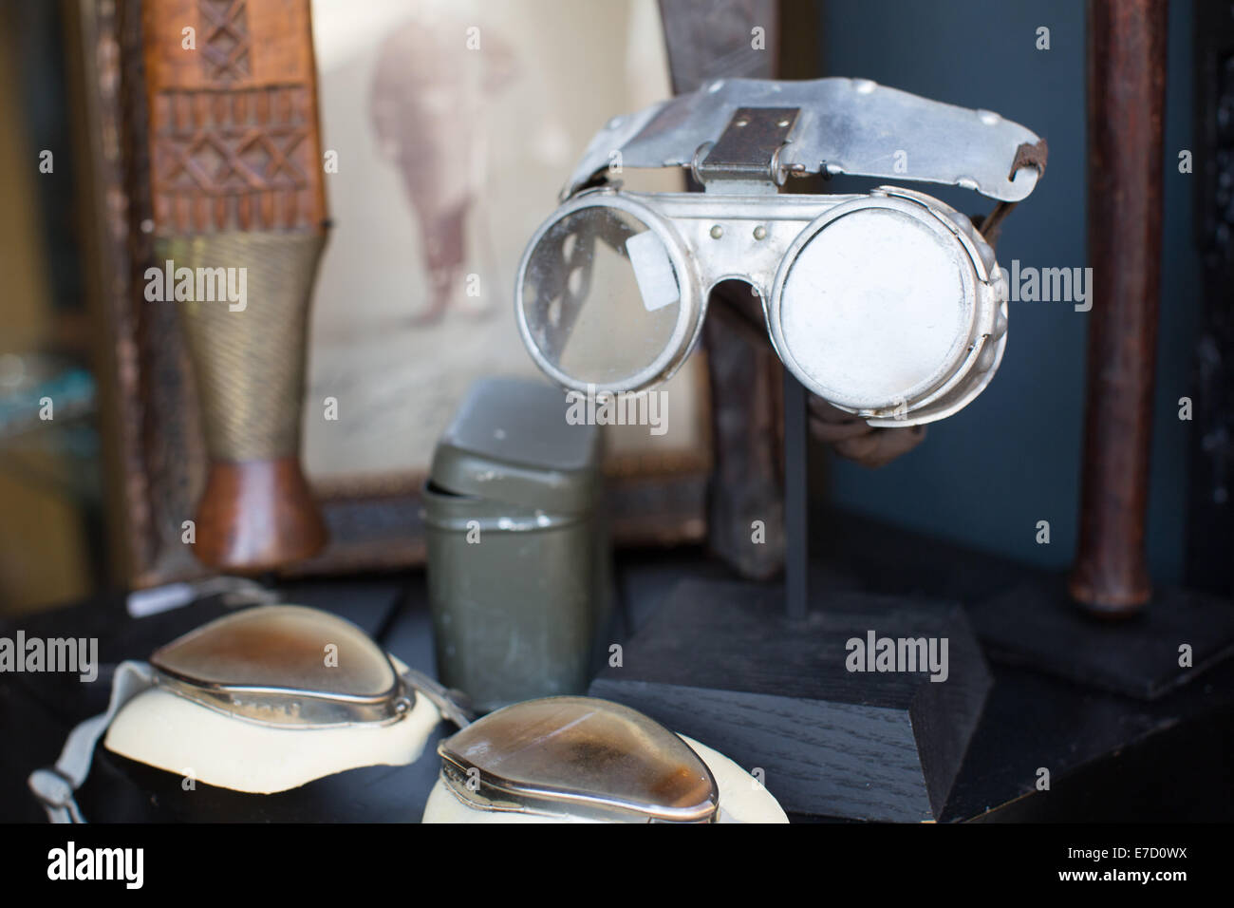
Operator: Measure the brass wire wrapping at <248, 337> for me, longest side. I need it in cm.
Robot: 8.8 centimeters
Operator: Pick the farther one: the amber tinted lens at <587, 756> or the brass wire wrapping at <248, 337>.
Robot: the brass wire wrapping
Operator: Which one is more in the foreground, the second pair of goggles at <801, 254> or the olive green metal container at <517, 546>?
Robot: the second pair of goggles
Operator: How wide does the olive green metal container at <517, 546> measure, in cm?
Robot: 6.3 centimeters
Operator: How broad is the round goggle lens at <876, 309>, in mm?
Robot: 58 millimeters
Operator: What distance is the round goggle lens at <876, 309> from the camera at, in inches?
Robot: 17.5 inches
